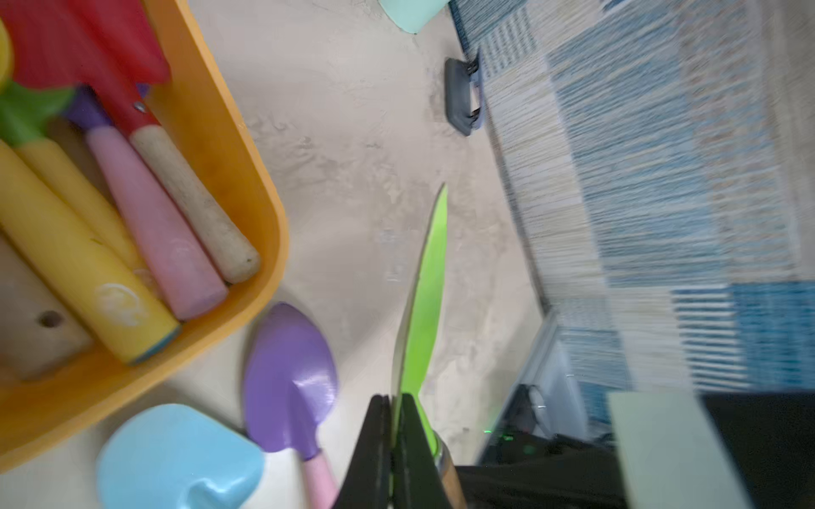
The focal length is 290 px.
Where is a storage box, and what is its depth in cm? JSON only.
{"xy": [188, 115], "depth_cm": 17.8}
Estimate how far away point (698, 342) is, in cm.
46.1
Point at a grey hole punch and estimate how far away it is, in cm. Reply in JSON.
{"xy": [462, 73], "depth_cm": 43.9}
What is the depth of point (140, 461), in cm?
14.8
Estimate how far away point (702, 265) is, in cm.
42.5
